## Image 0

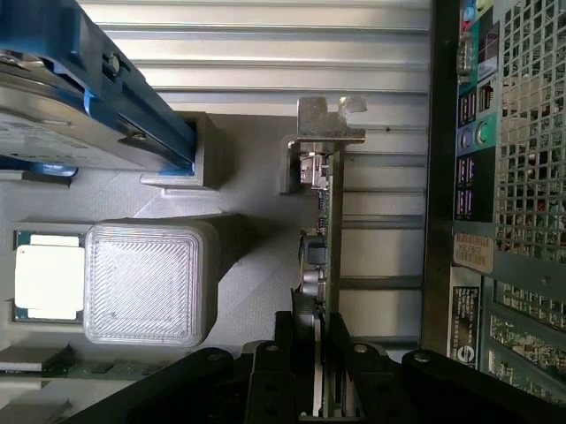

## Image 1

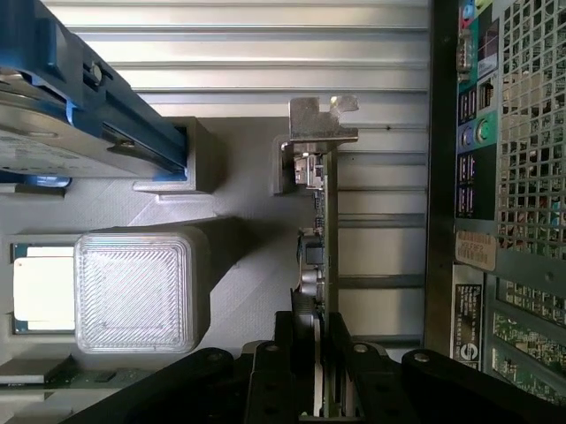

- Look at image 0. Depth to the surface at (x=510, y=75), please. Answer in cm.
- It's 15.6 centimetres away.
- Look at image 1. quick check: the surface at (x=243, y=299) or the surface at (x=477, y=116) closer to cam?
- The surface at (x=477, y=116) is nearer.
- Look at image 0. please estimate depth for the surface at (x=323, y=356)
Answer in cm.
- About 12.8 centimetres.
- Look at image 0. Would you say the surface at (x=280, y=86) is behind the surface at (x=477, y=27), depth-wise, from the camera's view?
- yes
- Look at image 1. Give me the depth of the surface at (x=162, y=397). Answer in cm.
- I'd estimate 8.1 centimetres.
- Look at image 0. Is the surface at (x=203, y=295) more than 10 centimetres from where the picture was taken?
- no
